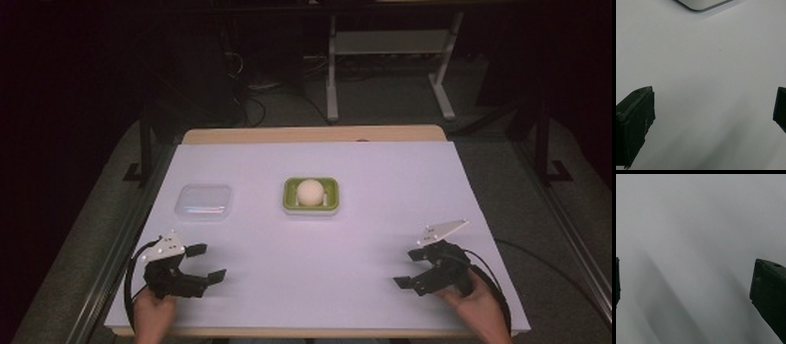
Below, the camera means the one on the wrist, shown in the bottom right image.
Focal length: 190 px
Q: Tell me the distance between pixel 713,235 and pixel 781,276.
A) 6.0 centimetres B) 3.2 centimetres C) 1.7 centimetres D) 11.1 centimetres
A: A
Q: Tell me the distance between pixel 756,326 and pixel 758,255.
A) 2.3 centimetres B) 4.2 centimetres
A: B
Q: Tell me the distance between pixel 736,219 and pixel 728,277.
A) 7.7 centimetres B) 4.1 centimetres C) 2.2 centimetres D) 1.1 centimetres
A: B
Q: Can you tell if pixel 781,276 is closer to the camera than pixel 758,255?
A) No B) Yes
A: B
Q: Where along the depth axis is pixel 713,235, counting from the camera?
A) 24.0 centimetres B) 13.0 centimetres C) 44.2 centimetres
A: B
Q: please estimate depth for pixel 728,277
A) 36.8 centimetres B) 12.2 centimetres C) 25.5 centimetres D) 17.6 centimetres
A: B
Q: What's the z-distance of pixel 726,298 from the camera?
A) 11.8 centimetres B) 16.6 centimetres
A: A
